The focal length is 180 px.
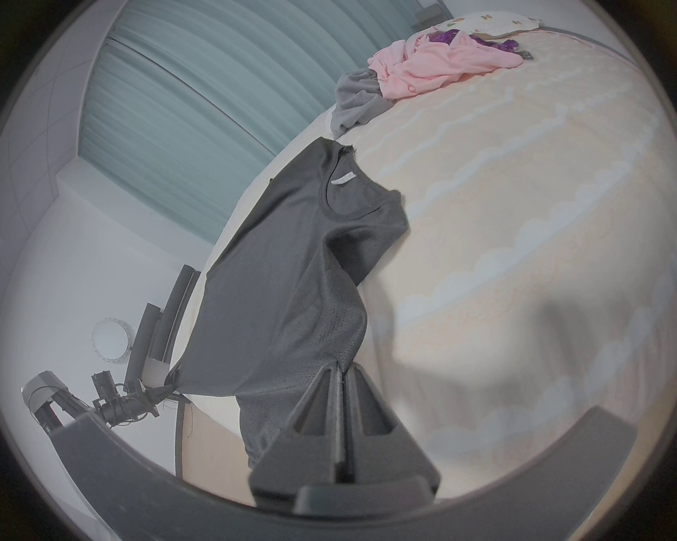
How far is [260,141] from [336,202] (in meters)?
1.654

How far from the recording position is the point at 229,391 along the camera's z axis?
0.180m

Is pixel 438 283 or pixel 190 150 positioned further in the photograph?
pixel 190 150

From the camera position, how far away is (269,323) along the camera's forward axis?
19.5 centimetres

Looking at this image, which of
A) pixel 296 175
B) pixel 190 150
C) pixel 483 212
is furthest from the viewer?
pixel 190 150

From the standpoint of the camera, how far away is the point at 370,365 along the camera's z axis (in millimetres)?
105

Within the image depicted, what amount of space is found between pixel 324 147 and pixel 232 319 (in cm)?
33.1

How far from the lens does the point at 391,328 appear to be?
10.8 centimetres

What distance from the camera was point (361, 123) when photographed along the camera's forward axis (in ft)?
1.023

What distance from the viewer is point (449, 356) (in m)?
0.079

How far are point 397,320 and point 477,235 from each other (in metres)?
0.073

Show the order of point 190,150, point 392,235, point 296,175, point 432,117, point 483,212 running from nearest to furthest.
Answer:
1. point 483,212
2. point 392,235
3. point 432,117
4. point 296,175
5. point 190,150

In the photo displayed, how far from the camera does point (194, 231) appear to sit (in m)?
2.157

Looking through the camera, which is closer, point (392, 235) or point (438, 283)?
point (438, 283)

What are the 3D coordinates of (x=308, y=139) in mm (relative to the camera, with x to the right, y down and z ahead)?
(-117, -510, 615)

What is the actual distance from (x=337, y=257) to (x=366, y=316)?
58 millimetres

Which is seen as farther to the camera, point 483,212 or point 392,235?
point 392,235

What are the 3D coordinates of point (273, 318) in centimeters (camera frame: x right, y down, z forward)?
(-7.2, 5.3, 19.3)

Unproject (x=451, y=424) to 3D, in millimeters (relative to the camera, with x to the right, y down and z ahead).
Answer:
(53, 72, 62)

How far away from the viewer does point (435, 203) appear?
12.6 centimetres

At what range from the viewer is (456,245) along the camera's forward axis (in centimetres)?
10.3

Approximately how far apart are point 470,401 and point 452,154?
7.37 inches

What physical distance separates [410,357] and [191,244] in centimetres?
295.3
